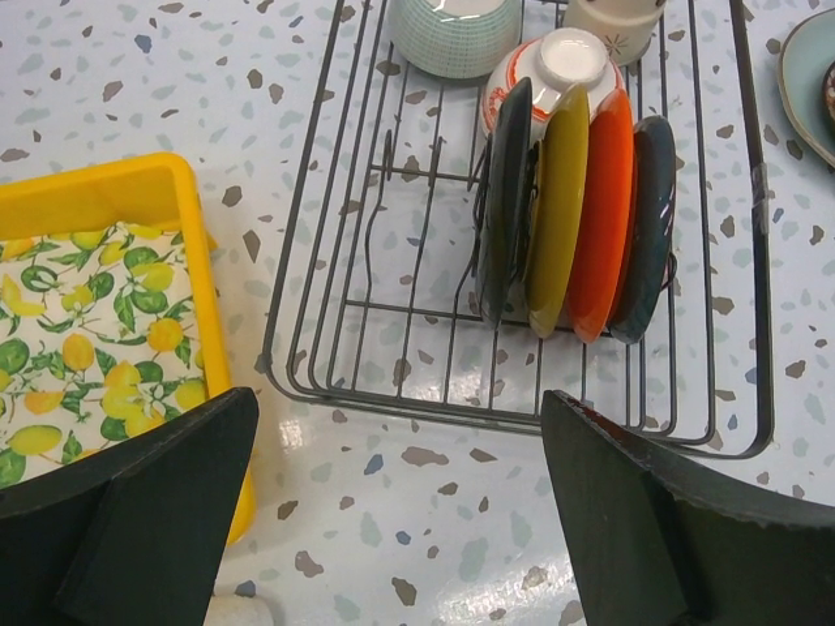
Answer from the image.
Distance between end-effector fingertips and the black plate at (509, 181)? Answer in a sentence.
I'd put it at 14.2 cm.

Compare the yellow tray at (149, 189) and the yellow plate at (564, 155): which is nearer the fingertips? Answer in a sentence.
It's the yellow plate.

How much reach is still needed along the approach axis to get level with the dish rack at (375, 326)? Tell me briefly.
Roughly 15.8 cm ahead of the tips.

